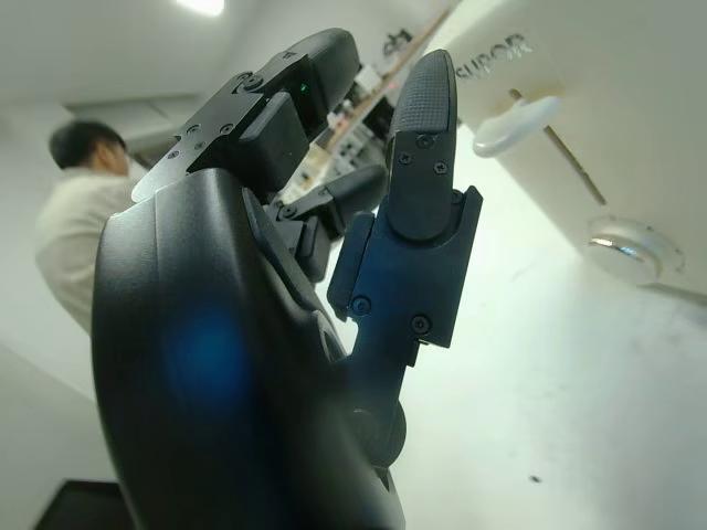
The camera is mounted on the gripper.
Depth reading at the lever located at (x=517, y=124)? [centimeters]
Roughly 12.1 cm.

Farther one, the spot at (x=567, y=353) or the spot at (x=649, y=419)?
The spot at (x=567, y=353).

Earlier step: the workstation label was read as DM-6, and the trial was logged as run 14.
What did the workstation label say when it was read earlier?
The workstation label said DM-6.

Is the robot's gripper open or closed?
Open, holding nothing

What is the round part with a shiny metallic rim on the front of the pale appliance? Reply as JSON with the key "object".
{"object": "knob"}

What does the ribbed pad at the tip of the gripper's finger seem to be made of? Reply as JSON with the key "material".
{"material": "rubber"}

